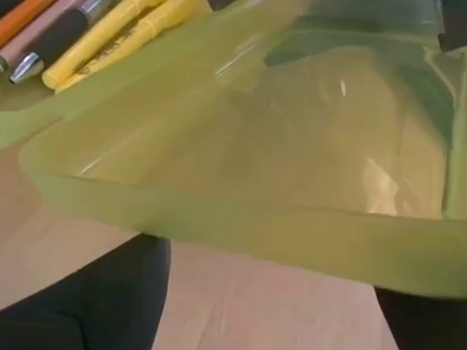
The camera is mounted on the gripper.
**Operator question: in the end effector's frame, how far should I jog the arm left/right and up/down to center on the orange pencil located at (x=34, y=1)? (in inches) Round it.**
The in-plane displacement from the gripper axis to the orange pencil located at (x=34, y=1) amounts to 4 inches left and 3 inches up.

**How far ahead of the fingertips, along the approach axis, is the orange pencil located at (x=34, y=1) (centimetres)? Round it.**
The orange pencil located at (x=34, y=1) is 8 centimetres ahead.

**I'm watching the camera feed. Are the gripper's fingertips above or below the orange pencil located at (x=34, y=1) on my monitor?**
The gripper's fingertips appear below the orange pencil located at (x=34, y=1) in the photo.

